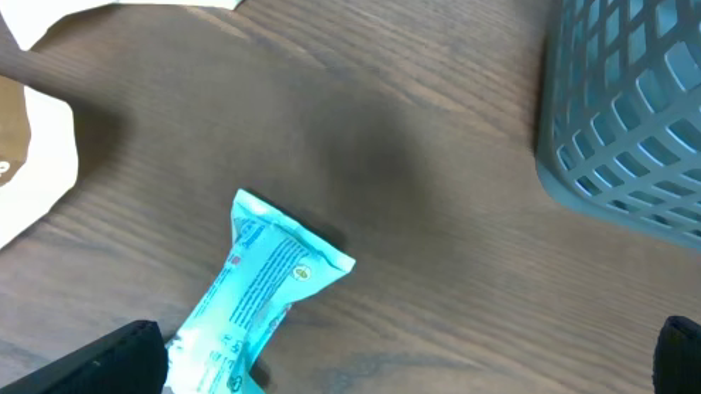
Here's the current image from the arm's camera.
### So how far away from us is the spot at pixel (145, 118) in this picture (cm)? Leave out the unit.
32.0

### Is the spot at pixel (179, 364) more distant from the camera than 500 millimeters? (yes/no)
no

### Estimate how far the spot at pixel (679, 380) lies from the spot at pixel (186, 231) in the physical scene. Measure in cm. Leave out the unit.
27.4

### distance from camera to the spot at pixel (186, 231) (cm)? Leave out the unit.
29.9

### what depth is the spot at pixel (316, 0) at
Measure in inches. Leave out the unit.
15.1

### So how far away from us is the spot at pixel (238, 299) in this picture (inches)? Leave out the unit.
9.7

